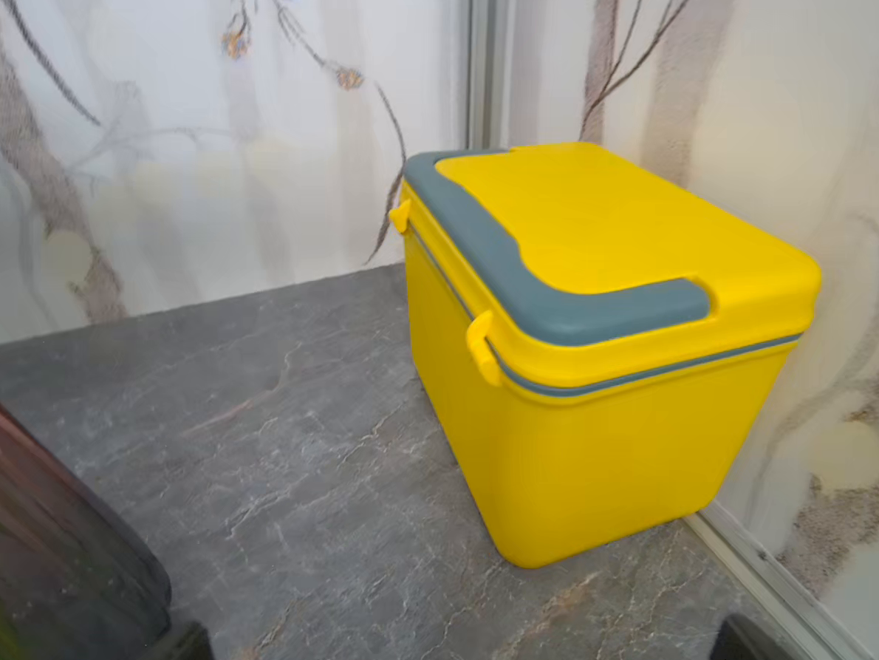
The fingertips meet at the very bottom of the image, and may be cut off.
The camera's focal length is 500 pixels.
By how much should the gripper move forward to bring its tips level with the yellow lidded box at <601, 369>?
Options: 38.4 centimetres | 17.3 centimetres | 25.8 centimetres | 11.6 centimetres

11.6 centimetres

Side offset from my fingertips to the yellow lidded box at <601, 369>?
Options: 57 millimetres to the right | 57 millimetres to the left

57 millimetres to the right

